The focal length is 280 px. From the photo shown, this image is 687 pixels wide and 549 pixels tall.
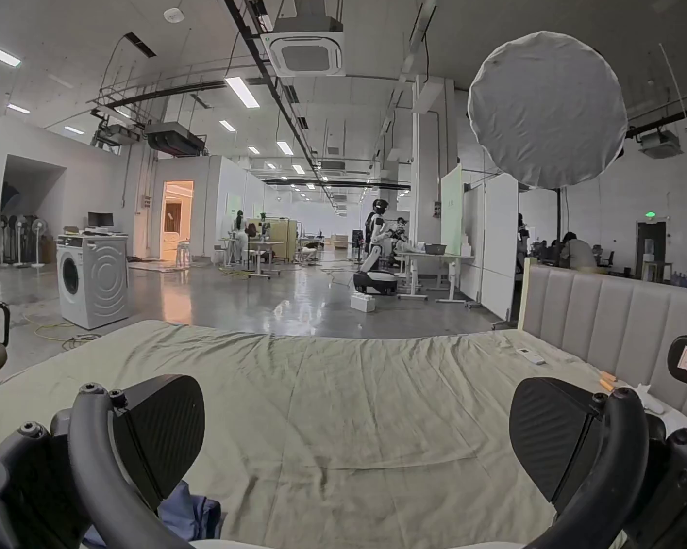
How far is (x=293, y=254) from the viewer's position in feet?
24.412

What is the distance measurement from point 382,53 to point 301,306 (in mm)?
5621

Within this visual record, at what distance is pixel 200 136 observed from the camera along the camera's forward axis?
665.3 cm

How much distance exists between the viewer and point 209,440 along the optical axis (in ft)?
1.661

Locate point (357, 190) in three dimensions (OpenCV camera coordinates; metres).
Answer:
(0.391, -2.376, 7.588)

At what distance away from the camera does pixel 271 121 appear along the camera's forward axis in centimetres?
697.0

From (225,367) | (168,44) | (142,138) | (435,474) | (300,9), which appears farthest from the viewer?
(142,138)

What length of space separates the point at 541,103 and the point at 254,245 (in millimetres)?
6386

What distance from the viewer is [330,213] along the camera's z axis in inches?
298.12

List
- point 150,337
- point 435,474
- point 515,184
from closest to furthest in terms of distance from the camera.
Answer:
1. point 435,474
2. point 150,337
3. point 515,184

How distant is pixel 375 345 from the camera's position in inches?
46.11

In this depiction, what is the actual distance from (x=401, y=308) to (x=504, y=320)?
1.384m

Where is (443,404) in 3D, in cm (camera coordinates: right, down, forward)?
(27.4, 37.7, 70.1)

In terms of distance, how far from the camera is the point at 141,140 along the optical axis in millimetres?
5673

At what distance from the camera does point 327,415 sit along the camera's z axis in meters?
0.662

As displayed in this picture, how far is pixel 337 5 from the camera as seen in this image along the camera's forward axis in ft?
11.128

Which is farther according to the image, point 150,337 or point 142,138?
point 142,138

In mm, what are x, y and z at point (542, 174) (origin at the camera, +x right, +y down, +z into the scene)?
(1055, -509, 1145)

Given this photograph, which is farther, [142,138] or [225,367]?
[142,138]

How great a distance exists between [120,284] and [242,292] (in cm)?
222.8

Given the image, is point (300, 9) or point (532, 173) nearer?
point (532, 173)

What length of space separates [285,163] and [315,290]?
4.841 metres

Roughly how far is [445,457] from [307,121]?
29.805ft
